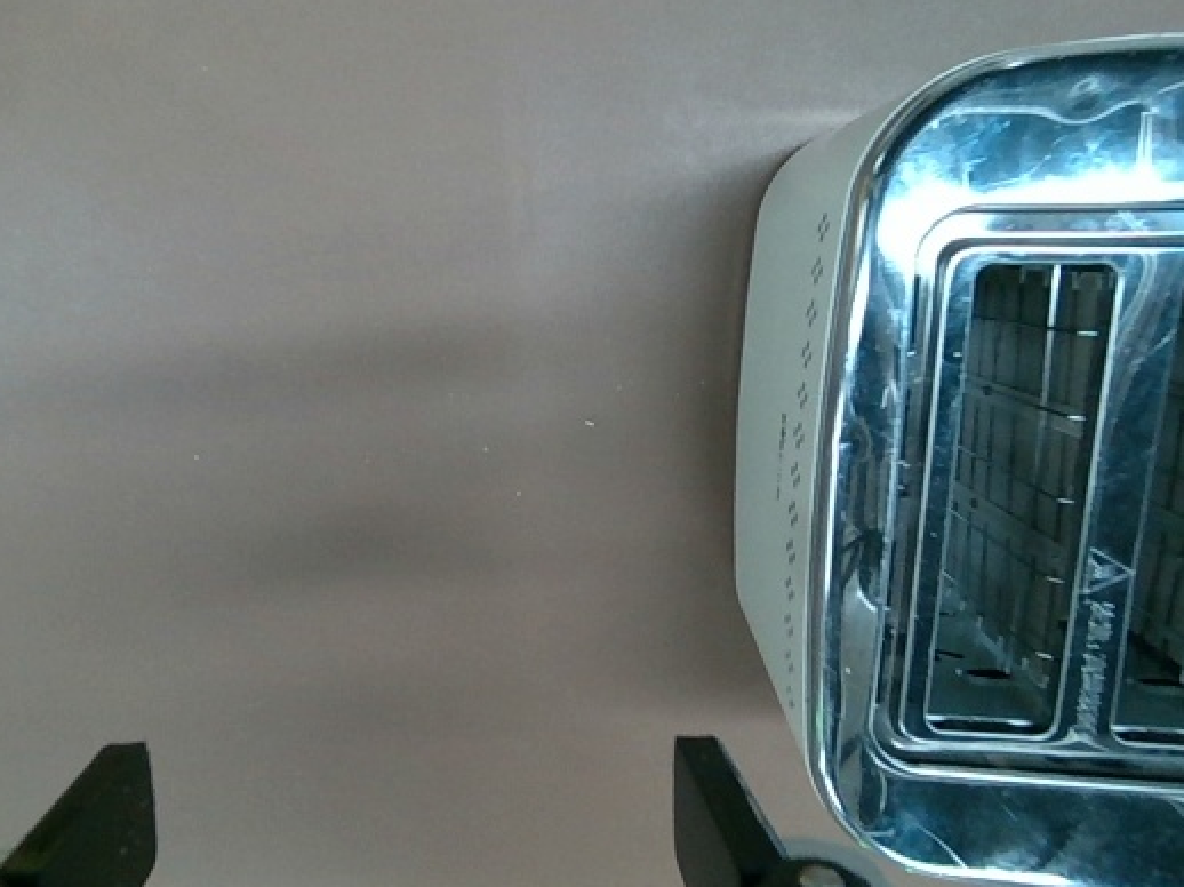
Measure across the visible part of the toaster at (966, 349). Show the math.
Real size ≈ 24.0 cm
Endpoints: (966, 65), (966, 876)
Size in the image = 876 − 65 = 811 px
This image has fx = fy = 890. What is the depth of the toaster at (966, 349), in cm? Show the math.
Distance = focal length × real size ÷ size in the image = 890 × 24.0 ÷ 811 = 26.3 cm
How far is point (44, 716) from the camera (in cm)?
51.6
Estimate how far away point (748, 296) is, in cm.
39.9
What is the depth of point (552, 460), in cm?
44.5
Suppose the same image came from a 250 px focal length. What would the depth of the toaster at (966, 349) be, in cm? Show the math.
Distance = focal length × real size ÷ size in the image = 250 × 24.0 ÷ 811 = 7.4 cm
